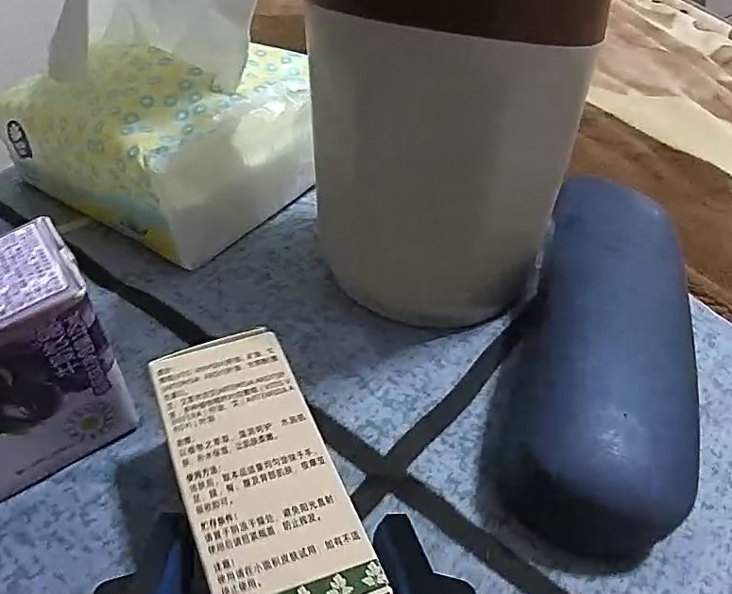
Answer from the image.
please estimate depth for the point at <39, 12>
87.8 cm.

please estimate depth for the point at <723, 359>
19.8 cm.

please estimate depth for the point at <420, 248>
17.3 cm.

please estimate depth for the point at <366, 494>
14.9 cm.

please estimate depth for the point at <52, 340>
11.7 cm.

please estimate depth for the point at <596, 411>
14.1 cm.

How far is the point at <459, 567> from where the picture was taken?
13.5 cm.

Measure how far the point at <723, 359> and the point at <459, 567> are from each other.
14.2 cm.

